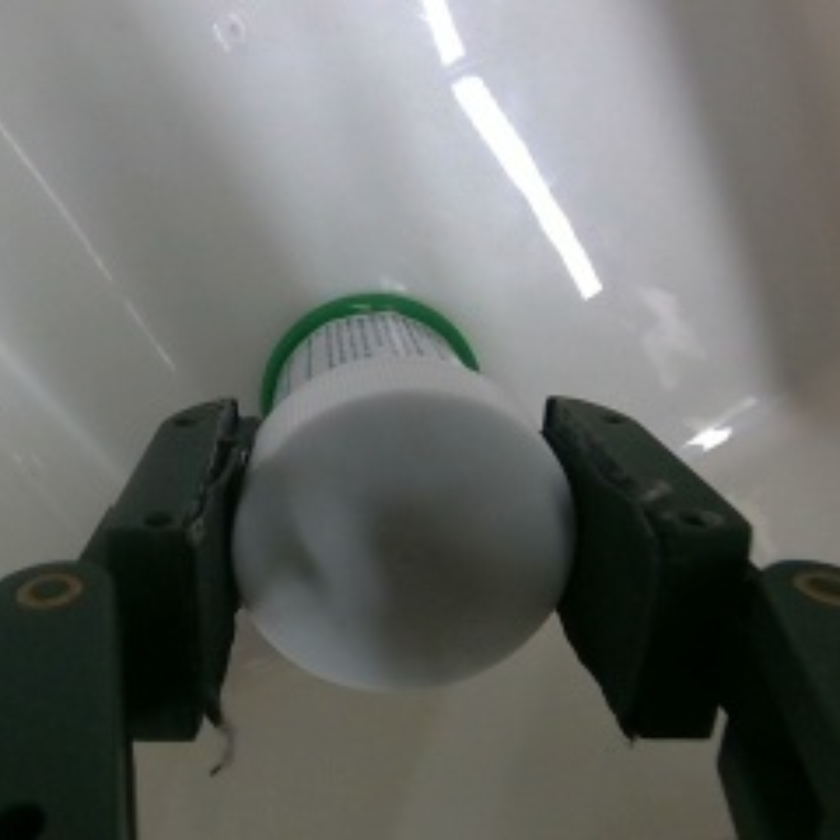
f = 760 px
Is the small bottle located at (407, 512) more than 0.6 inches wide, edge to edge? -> Yes.
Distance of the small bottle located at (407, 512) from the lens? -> 82 millimeters.
